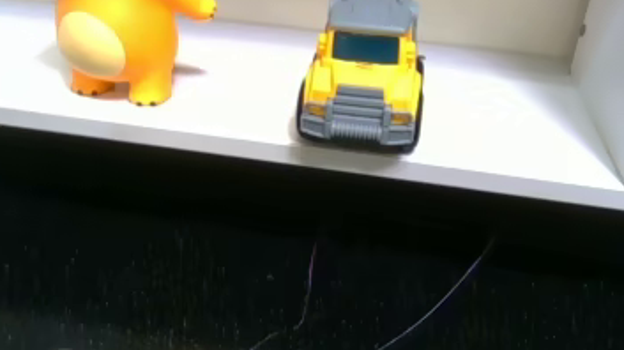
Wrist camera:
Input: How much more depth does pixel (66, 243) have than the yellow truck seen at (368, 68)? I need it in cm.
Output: 9.7
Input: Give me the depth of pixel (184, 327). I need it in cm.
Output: 31.5
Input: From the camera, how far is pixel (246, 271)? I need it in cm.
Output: 35.8
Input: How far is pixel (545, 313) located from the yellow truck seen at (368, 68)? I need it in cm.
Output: 18.4
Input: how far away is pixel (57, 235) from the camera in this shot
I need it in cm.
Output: 38.2
